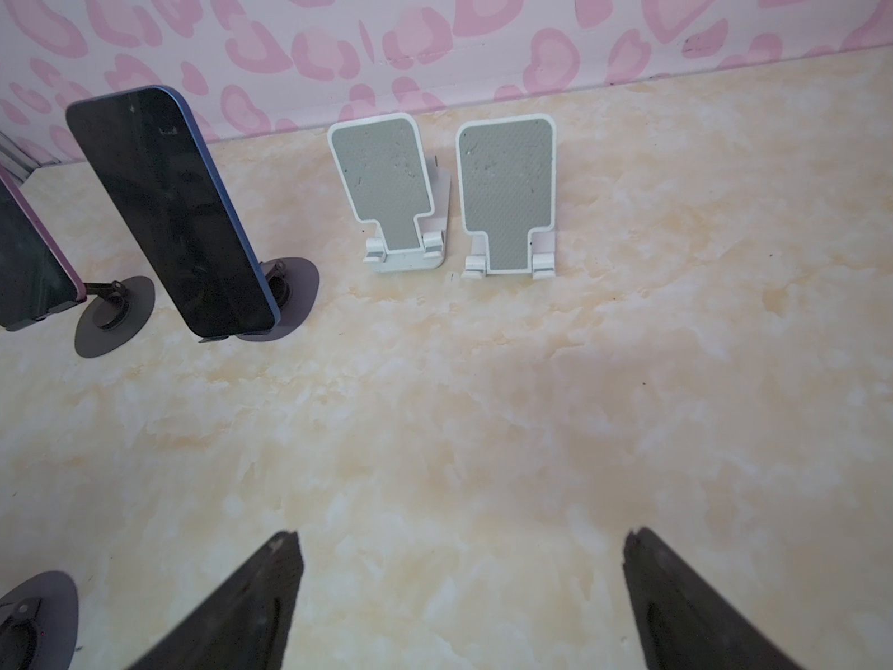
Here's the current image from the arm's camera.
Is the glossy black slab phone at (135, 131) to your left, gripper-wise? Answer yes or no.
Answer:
Yes.
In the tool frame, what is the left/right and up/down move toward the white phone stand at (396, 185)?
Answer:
Shift 42 millimeters left and 56 millimeters up.
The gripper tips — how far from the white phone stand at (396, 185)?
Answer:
roughly 243 millimeters
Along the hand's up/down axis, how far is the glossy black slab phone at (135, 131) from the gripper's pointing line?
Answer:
Approximately 89 millimeters up.
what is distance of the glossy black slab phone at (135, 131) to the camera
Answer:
Estimated at 213 millimeters.
